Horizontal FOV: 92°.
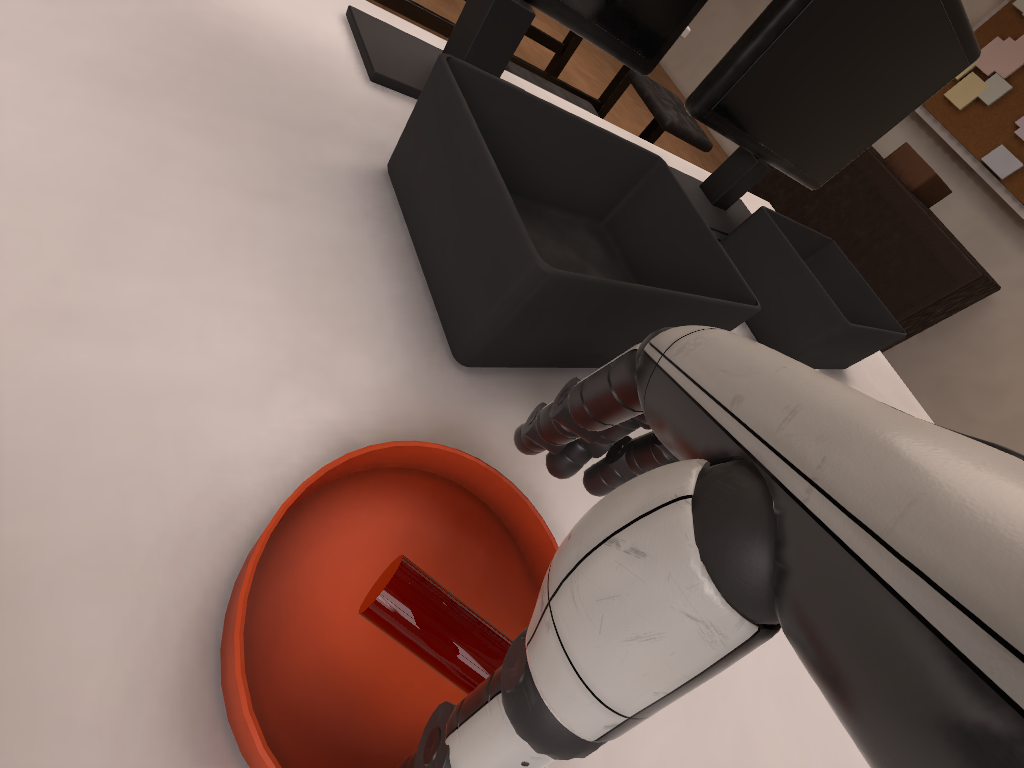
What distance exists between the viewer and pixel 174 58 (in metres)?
0.37

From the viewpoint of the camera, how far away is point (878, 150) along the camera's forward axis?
4.20m

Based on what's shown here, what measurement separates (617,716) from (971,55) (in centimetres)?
118.0

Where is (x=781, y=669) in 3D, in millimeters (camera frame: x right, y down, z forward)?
(213, 226, 394)

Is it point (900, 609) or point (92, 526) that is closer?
point (900, 609)

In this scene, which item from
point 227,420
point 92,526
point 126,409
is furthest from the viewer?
point 227,420

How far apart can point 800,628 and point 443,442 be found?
0.862ft

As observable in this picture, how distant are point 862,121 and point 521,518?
97.8 centimetres

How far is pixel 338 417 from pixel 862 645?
271mm

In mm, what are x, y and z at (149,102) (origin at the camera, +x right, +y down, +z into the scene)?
(-246, -191, 338)

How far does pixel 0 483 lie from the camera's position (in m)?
0.20

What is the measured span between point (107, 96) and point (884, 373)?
4.272 feet

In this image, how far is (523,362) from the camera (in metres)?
0.40

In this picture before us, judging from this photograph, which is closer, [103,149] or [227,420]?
[227,420]

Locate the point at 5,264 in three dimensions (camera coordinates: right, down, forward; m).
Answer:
(-0.242, -0.057, 0.238)

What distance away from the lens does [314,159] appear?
401 mm

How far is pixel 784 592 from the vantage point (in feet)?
0.27

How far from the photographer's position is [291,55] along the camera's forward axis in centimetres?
45.9

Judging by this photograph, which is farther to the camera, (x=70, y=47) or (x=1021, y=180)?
(x=1021, y=180)

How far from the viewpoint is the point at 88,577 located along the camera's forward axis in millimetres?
196

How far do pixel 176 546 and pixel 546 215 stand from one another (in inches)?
18.37

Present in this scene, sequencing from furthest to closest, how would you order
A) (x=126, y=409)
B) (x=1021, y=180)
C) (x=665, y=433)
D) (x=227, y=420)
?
(x=1021, y=180) → (x=227, y=420) → (x=126, y=409) → (x=665, y=433)

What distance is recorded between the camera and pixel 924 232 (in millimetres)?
3277
